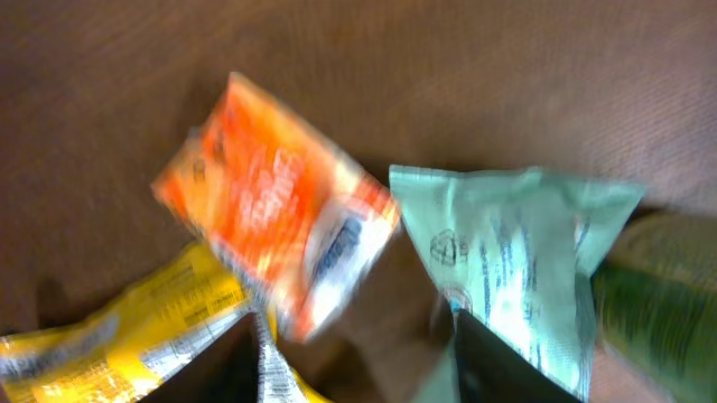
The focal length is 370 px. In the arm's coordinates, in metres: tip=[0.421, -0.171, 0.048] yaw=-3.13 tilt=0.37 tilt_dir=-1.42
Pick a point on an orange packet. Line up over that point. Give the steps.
Orange packet: pixel (295, 214)
Spot straight below the gripper: (364, 271)
Offset right in the image ≈ -0.022 m
Offset up in the image ≈ 0.027 m
Image right, in the arm's axes = (cos(yaw), sin(yaw)) = (cos(-3.13), sin(-3.13)) = (-1.000, -0.012)
Image up, in the arm's axes = (-sin(yaw), cos(yaw)) = (0.012, -1.000)
Move = offset right × image right + offset up × image up = -0.022 × (-1.000, -0.012) + 0.027 × (0.012, -1.000) = (0.022, -0.027) m
Goal = tip + move = (0.421, -0.171) + (0.022, -0.027) = (0.443, -0.198) m
Distance to move = √(0.022² + (-0.027)²) = 0.035 m
Lined up to begin with (within 0.02 m)? 0.035 ≥ 0.02, so no
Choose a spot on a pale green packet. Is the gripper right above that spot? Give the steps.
Pale green packet: pixel (513, 231)
Spot straight below the gripper: (364, 271)
Offset right in the image ≈ 0.046 m
Offset up in the image ≈ 0.024 m
Image right, in the arm's axes = (cos(yaw), sin(yaw)) = (cos(-3.13), sin(-3.13)) = (-1.000, -0.012)
Image up, in the arm's axes = (-sin(yaw), cos(yaw)) = (0.012, -1.000)
Move = offset right × image right + offset up × image up = 0.046 × (-1.000, -0.012) + 0.024 × (0.012, -1.000) = (-0.046, -0.025) m
Goal = tip + move = (0.421, -0.171) + (-0.046, -0.025) = (0.375, -0.196) m
Distance to move = √((-0.046)² + (-0.025)²) = 0.052 m
Lined up (within 0.02 m)? 0.052 ≥ 0.02, so no
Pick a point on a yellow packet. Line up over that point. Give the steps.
Yellow packet: pixel (101, 359)
Spot straight below the gripper: (364, 271)
Offset right in the image ≈ -0.097 m
Offset up in the image ≈ -0.029 m
Image right, in the arm's axes = (cos(yaw), sin(yaw)) = (cos(-3.13), sin(-3.13)) = (-1.000, -0.012)
Image up, in the arm's axes = (-sin(yaw), cos(yaw)) = (0.012, -1.000)
Move = offset right × image right + offset up × image up = -0.097 × (-1.000, -0.012) + (-0.029) × (0.012, -1.000) = (0.097, 0.030) m
Goal = tip + move = (0.421, -0.171) + (0.097, 0.030) = (0.518, -0.141) m
Distance to move = √(0.097² + 0.030²) = 0.102 m
Lined up to begin with (within 0.02 m)? 0.102 ≥ 0.02, so no
